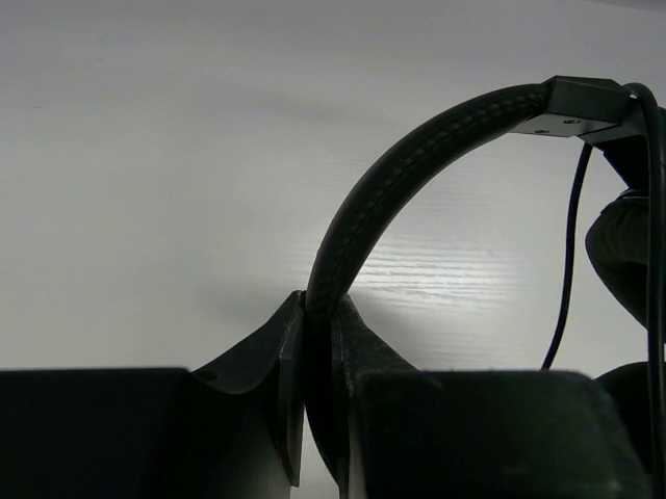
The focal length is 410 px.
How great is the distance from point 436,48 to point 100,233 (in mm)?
321

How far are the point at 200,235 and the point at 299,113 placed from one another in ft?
0.416

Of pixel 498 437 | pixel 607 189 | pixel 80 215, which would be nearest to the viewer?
pixel 498 437

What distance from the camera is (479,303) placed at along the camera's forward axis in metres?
0.315

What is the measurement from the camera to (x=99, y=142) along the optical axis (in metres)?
0.300

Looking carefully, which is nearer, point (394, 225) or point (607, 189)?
point (394, 225)

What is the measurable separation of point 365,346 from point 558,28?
0.444 metres

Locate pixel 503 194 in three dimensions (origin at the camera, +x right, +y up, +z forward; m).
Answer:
(0.140, 0.051, 0.341)

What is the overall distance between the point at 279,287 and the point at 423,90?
212 mm

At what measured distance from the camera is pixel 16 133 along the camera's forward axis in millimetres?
292

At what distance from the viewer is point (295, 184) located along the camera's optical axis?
0.315m

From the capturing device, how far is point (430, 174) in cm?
11.2

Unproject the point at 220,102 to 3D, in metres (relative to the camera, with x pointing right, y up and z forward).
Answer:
(-0.092, 0.122, 0.322)

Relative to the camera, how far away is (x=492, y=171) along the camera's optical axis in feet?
1.130

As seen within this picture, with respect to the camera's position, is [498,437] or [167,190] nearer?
[498,437]

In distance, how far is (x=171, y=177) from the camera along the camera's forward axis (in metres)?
0.302

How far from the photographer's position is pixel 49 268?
274mm

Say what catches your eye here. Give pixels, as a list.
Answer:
- thin cable (567, 260)
